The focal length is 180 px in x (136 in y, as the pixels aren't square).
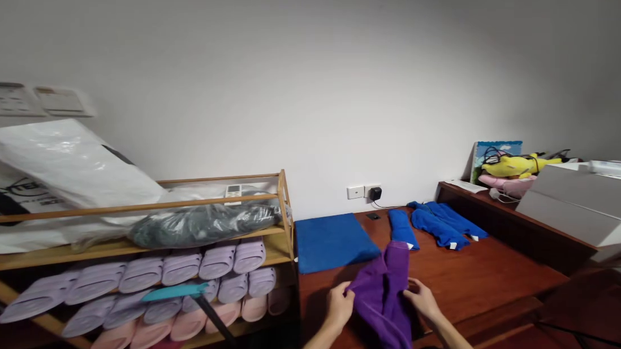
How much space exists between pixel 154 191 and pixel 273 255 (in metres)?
0.460

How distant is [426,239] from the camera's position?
680 mm

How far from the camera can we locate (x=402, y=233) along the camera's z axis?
0.699m

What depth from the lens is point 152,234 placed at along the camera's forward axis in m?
0.568

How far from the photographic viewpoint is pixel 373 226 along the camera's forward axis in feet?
2.617

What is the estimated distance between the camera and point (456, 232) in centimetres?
64.2

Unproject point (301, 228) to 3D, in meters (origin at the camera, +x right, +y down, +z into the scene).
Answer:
(-0.035, 0.315, 0.818)

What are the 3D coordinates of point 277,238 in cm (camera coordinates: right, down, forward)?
(-13.0, 35.6, 79.7)

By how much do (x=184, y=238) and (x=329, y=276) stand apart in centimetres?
43.1

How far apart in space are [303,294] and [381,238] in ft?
1.206

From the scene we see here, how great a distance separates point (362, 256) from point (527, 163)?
0.894 meters

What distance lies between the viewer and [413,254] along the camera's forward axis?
2.007 ft

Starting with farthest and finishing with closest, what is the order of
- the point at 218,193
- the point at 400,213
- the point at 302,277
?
1. the point at 400,213
2. the point at 218,193
3. the point at 302,277

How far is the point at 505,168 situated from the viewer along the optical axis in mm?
663

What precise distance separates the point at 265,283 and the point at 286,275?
3.43 inches

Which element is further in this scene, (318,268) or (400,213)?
(400,213)

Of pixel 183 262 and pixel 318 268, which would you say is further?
pixel 183 262

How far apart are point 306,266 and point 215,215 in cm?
35.6

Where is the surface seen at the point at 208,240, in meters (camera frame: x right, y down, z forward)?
(-0.275, 0.244, 0.568)

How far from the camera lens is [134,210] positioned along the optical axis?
0.600 m

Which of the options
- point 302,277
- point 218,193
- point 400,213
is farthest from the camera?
point 400,213

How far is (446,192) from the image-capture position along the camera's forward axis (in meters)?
0.936

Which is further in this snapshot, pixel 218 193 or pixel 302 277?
pixel 218 193
